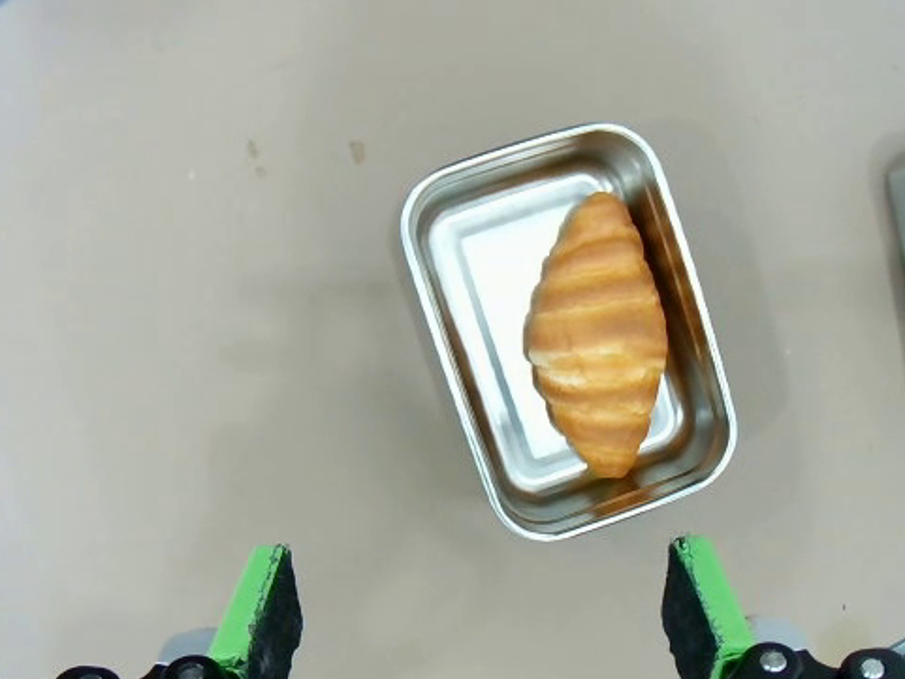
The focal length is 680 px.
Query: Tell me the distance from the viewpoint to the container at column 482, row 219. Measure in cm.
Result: Depth: 35.6 cm.
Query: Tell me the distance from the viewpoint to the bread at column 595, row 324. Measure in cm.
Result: Depth: 32.2 cm.
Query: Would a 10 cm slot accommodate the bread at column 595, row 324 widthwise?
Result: yes
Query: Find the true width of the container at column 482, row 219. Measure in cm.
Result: I'd put it at 13.2 cm.
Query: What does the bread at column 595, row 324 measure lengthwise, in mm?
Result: Roughly 127 mm.
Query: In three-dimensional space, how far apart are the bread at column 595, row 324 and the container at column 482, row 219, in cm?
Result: Approximately 8.6 cm.
